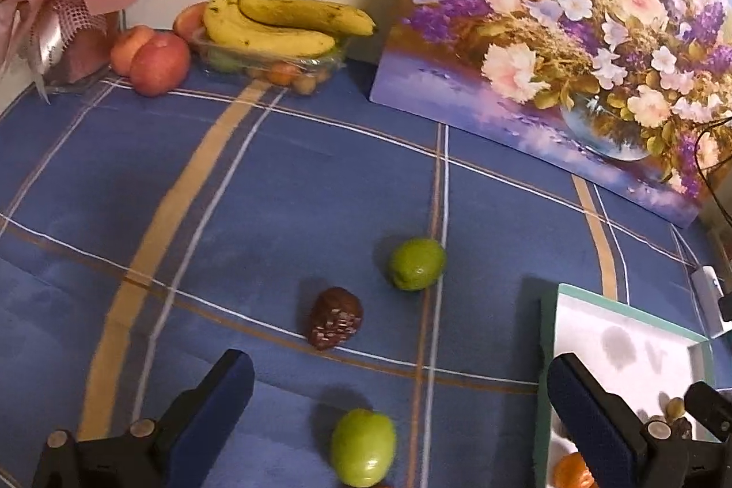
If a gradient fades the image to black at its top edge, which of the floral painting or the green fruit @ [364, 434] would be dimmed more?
The floral painting.
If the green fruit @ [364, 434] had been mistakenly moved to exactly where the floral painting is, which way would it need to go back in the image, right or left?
Left.
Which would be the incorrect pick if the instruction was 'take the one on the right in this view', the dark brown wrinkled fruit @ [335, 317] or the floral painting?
The dark brown wrinkled fruit.
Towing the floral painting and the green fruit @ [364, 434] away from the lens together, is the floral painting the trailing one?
No.
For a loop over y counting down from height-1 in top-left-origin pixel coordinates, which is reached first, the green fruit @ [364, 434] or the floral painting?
The green fruit.
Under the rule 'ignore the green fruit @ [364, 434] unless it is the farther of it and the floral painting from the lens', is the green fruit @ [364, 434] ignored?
Yes.
